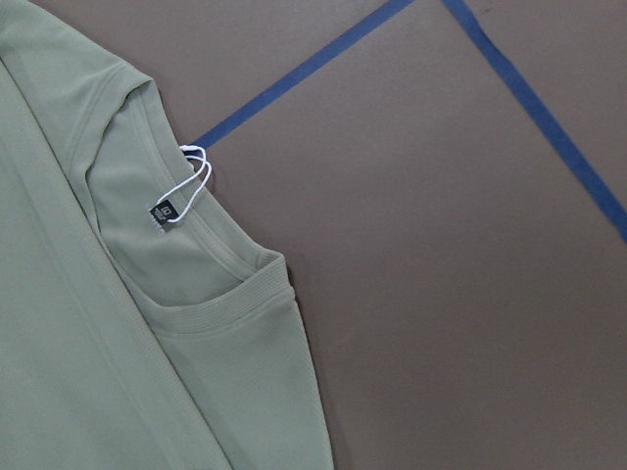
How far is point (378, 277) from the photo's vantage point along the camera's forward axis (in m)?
0.263

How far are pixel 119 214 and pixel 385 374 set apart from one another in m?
0.206

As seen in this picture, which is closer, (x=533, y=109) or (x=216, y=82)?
(x=533, y=109)

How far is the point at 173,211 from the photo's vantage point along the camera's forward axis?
0.301 m

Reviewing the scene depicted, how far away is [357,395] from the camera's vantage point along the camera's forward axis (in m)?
0.261

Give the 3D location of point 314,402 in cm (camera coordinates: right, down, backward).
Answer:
(0.0, 10.0, -26.6)

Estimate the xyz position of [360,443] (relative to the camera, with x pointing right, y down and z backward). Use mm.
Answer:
(26, 119, -257)

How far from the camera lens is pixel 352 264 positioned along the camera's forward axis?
0.268 meters

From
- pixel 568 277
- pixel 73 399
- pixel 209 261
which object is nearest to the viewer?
pixel 568 277

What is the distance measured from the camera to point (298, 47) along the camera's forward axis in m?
0.295

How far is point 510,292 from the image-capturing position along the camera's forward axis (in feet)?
0.811

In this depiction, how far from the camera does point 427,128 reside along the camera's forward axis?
26.9 cm

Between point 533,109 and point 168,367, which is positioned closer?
point 533,109

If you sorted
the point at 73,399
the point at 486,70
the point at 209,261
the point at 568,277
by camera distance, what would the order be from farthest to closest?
the point at 73,399, the point at 209,261, the point at 486,70, the point at 568,277

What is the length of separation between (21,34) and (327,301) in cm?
32.7

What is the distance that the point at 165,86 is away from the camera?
1.033 feet

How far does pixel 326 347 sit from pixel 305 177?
0.103 metres

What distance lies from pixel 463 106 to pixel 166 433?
0.898ft

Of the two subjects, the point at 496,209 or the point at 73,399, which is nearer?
the point at 496,209

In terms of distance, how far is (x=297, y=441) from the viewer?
267mm

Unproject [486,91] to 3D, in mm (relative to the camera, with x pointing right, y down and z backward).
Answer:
(100, -82, -263)

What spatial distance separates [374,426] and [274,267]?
0.350ft

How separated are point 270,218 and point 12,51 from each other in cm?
26.7
